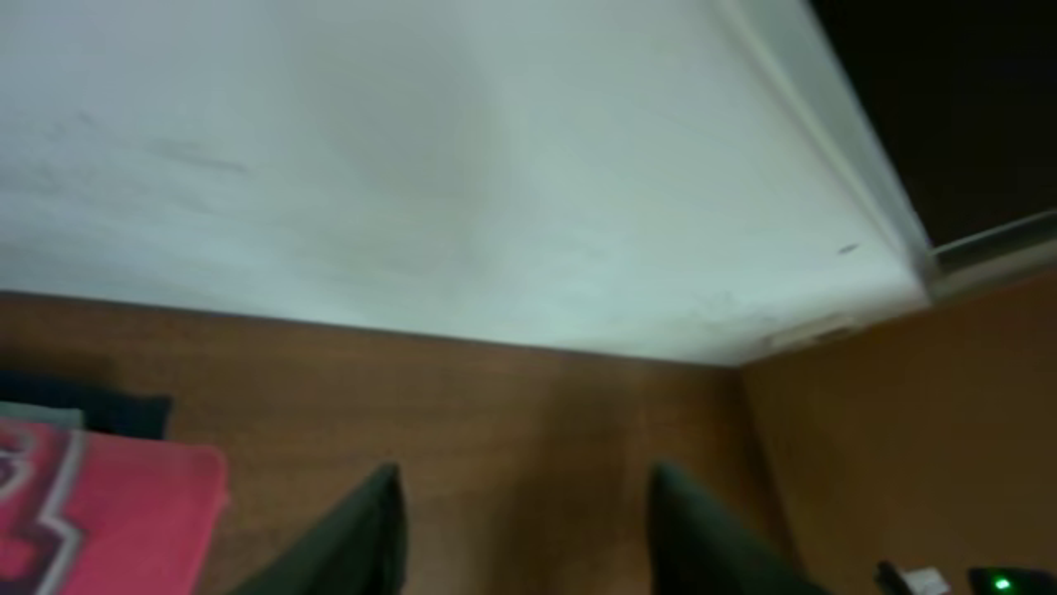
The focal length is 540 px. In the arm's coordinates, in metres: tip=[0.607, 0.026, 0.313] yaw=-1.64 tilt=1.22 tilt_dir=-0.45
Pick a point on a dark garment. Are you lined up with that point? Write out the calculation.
Dark garment: at (119, 414)
Where the gripper would land, going straight down: (180, 578)
Offset right in the image ≈ -0.029 m
Offset up in the image ≈ 0.086 m
Image right, in the arm's axes = (cos(yaw), sin(yaw)) = (cos(-1.64), sin(-1.64)) = (-0.069, -0.998)
Image up, in the arm's axes = (-sin(yaw), cos(yaw)) = (0.998, -0.069)
Move = offset right × image right + offset up × image up = -0.029 × (-0.069, -0.998) + 0.086 × (0.998, -0.069) = (0.088, 0.023) m
New position = tip + move = (0.607, 0.026) + (0.088, 0.023) = (0.695, 0.049) m
Distance to move = √(0.088² + 0.023²) = 0.091 m
Lined up (within 0.02 m)? 0.091 ≥ 0.02, so no
